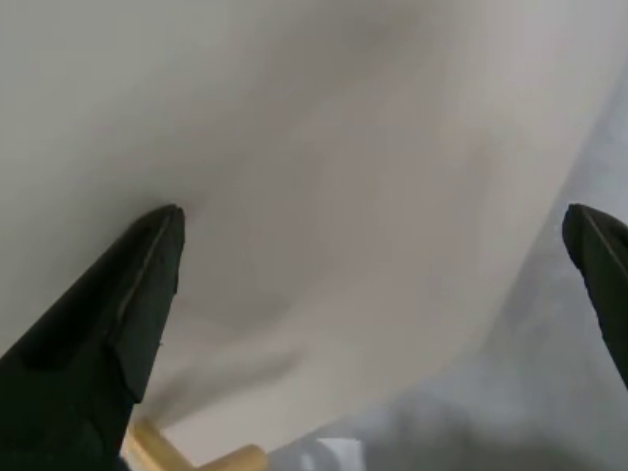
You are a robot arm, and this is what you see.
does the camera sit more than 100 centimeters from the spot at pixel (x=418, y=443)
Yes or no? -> No.
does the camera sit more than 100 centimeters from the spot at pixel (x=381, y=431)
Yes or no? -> No.
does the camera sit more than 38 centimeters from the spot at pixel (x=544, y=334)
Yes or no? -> Yes.
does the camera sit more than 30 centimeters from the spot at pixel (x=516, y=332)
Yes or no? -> Yes.
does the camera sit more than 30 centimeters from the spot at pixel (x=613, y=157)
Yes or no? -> Yes.
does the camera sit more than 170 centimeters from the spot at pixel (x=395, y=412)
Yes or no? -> No.
